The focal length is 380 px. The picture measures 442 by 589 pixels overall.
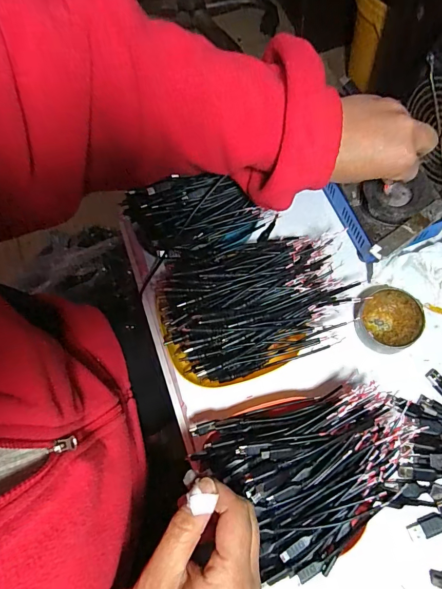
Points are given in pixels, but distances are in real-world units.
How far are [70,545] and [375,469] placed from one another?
22.7cm

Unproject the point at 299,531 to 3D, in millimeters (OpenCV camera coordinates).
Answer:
(64, 190, 276)

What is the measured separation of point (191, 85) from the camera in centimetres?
28.4

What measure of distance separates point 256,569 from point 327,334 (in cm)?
20.7

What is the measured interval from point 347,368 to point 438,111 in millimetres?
286

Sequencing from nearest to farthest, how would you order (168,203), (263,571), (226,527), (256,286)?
1. (226,527)
2. (263,571)
3. (256,286)
4. (168,203)

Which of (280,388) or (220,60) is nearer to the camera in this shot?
(220,60)

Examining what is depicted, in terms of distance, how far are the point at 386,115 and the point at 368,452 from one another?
273 millimetres

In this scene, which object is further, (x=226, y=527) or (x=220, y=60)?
(x=220, y=60)

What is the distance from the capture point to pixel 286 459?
28.6cm

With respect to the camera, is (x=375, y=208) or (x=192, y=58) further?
(x=375, y=208)

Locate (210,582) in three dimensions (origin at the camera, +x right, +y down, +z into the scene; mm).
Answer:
(-4, 162, 197)

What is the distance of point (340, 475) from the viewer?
28.9 centimetres

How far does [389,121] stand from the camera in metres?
0.298

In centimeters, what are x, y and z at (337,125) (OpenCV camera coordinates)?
(9.5, -12.9, 30.0)

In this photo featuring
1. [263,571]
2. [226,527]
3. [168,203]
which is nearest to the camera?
[226,527]

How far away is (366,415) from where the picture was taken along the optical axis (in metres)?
0.300

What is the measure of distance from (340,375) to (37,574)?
11.23 inches

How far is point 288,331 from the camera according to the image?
14.00 inches

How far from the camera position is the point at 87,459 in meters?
0.290

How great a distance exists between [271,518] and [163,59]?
0.343m

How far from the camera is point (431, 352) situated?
0.365 meters

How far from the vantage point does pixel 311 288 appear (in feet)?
1.186
